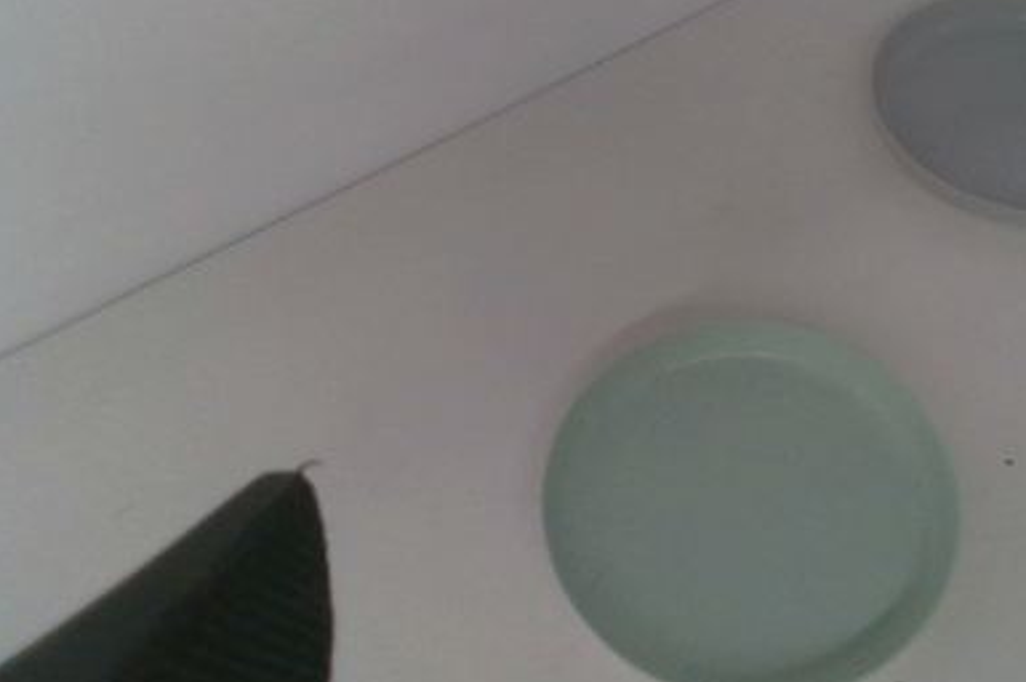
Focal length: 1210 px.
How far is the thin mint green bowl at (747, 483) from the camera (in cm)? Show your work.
Physical size ≈ 18.9 cm
Opposite edges: (544, 512), (955, 512)
Size in the image = 955 - 544 = 411 px
Distance = focal length · physical size / size in the image = 1210 · 18.9 / 411 = 55.6 cm
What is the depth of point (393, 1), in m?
0.638
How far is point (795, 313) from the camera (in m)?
0.648
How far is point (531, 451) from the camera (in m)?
0.595
